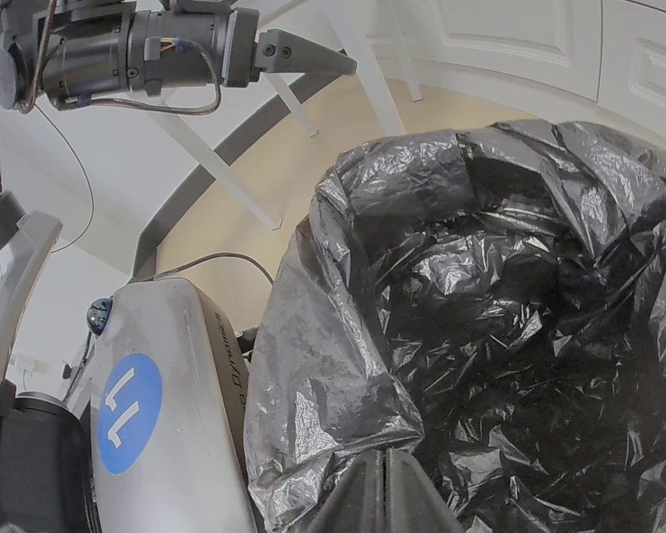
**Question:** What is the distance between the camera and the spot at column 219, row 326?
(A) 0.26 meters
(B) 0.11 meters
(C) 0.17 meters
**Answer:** (A) 0.26 meters

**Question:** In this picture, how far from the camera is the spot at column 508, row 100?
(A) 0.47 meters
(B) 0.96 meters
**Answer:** (A) 0.47 meters

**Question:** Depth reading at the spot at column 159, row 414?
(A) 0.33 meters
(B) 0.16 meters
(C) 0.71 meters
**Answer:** (B) 0.16 meters

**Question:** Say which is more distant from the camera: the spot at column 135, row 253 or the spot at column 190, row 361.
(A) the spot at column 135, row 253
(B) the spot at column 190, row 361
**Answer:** (A) the spot at column 135, row 253

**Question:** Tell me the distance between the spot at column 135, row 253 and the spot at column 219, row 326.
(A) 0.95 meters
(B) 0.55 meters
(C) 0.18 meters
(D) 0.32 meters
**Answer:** (A) 0.95 meters

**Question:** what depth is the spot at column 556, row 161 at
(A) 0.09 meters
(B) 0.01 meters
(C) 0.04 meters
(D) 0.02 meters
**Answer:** (A) 0.09 meters

